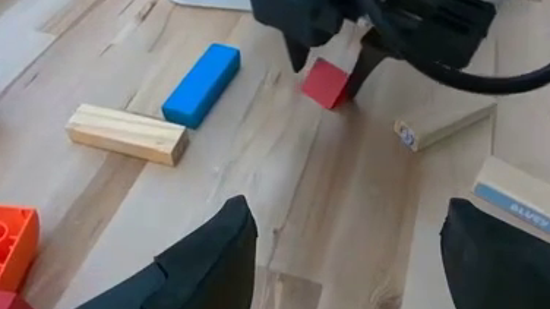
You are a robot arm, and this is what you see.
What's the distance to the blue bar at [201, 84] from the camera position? It's 34.3 cm away.
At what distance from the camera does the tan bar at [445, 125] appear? The camera is 32.0 cm from the tan bar at [445, 125].
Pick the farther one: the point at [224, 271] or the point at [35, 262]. The point at [35, 262] sits farther back.
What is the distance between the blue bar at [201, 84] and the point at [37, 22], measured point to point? Roughly 17.5 cm in a straight line.
